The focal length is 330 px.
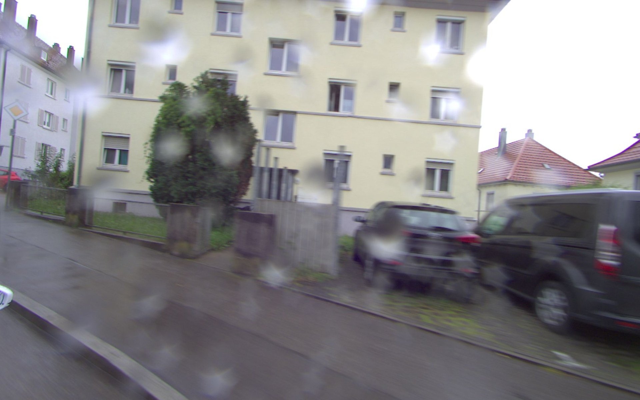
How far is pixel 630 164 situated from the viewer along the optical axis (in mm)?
16025

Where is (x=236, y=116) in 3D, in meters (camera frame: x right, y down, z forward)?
(-2.49, -2.59, 9.62)

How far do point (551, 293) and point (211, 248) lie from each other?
6.27 metres

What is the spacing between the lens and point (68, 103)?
1201 inches

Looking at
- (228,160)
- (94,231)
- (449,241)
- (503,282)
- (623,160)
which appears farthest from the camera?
(623,160)

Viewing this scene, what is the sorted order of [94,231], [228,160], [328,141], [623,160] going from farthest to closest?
[623,160]
[328,141]
[228,160]
[94,231]

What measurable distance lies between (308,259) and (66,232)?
18.3 feet

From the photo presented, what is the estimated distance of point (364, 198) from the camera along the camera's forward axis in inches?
516

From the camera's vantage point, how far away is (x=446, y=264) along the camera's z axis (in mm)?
4883

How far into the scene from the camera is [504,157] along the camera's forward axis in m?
31.2

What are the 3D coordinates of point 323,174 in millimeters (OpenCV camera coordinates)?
(102, -1358, 13297)

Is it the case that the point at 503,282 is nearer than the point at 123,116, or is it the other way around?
the point at 503,282

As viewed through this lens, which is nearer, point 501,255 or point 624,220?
point 624,220

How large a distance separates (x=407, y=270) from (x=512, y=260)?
72.2 inches

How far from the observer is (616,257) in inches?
138

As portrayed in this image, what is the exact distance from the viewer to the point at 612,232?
12.0ft

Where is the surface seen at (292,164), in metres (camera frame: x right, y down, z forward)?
(-1.16, -1.72, 13.11)

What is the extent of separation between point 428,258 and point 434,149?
913 centimetres

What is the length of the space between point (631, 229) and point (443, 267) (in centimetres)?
223

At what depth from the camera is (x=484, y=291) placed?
6002 millimetres

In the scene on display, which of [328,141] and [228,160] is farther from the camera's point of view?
[328,141]

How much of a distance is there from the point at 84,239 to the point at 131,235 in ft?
2.77

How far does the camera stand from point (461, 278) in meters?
4.96
